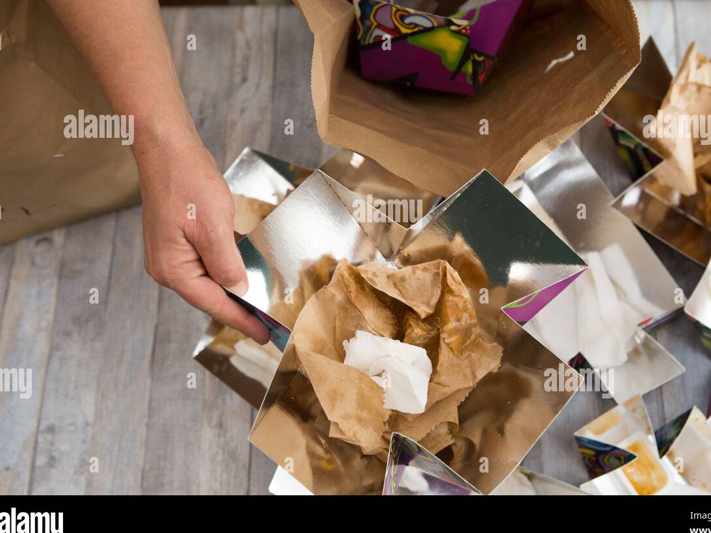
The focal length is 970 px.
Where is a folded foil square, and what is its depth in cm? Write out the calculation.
Pixel: (489, 280)
Opposite edges: (234, 295), (583, 270)
Apparent size = √((583 − 234)² + (295 − 270)²) = 350 px
True size ≈ 26.4 cm
Distance from the camera = focal length × true size / apparent size = 970 × 26.4 / 350 = 73.2 cm
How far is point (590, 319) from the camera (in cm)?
87.2
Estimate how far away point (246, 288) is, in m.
0.723
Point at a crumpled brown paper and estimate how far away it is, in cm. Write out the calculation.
Pixel: (407, 320)
Opposite edges: (302, 361), (488, 336)
Apparent size = √((488 − 302)² + (361 − 336)²) = 188 px
True size ≈ 14.1 cm
Distance from the camera = focal length × true size / apparent size = 970 × 14.1 / 188 = 72.8 cm
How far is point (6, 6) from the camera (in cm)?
75.6
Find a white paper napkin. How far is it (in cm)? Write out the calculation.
Pixel: (392, 369)
Opposite edges: (354, 337), (427, 399)
Apparent size = √((427 − 354)² + (399 − 337)²) = 96 px
True size ≈ 7.1 cm
Distance from the camera = focal length × true size / apparent size = 970 × 7.1 / 96 = 71.7 cm
